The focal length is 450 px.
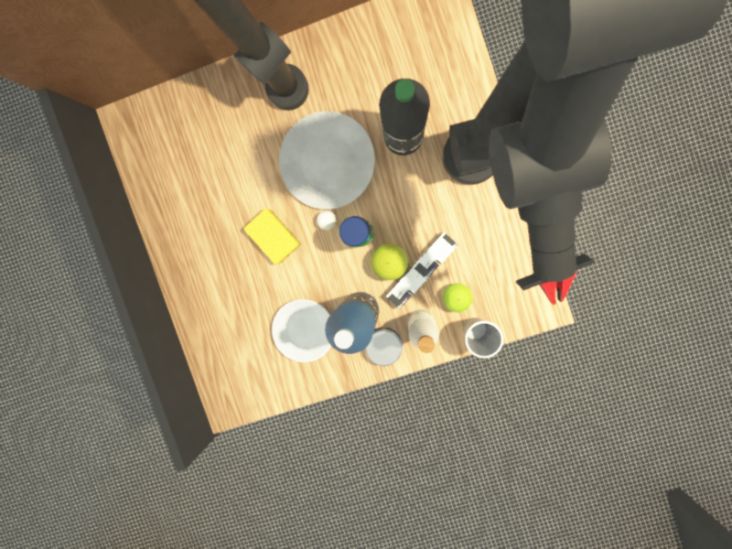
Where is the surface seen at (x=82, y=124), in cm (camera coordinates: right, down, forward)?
(-62.1, -32.8, 98.8)

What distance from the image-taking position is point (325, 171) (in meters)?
1.024

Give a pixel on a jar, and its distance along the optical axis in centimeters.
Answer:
(356, 231), 88.1 centimeters

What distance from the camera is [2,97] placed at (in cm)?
196.8

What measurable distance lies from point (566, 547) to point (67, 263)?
98.47 inches

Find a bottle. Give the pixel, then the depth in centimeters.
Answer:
(352, 323), 77.2 centimeters

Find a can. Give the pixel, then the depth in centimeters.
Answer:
(384, 347), 101.2 centimeters

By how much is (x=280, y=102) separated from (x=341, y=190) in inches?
9.17

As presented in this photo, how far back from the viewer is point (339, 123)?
1005mm

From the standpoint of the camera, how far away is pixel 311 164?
3.362 feet

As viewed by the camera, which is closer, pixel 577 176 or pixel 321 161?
pixel 577 176

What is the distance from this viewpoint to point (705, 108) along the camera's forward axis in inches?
69.06

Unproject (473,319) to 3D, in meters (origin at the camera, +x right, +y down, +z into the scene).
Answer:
(0.234, 0.099, 0.981)

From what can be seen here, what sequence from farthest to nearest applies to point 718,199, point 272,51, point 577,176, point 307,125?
point 718,199, point 307,125, point 272,51, point 577,176

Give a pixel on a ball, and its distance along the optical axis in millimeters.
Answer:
(326, 220), 993 millimeters

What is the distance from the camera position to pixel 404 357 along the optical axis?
41.15 inches

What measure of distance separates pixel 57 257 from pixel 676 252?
2.622 m

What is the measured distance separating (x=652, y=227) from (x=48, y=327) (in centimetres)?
262.0

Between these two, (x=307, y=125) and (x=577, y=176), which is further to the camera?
(x=307, y=125)

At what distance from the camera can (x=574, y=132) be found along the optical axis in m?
0.426

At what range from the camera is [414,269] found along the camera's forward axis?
991 millimetres
